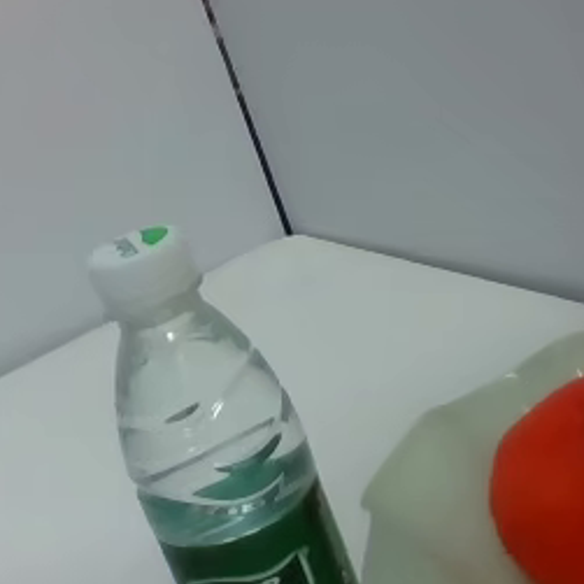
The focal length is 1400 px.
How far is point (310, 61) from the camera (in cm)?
87.0
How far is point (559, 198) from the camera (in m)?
0.72
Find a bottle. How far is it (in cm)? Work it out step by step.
Location: (217, 452)
Opposite edges: (146, 510), (308, 445)
Apparent size = √((308 − 146)² + (510 − 445)²) = 175 px
True size ≈ 5.8 cm
Depth = focal length × true size ÷ apparent size = 1400 × 5.8 ÷ 175 = 46.4 cm
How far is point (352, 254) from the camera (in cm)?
92.2
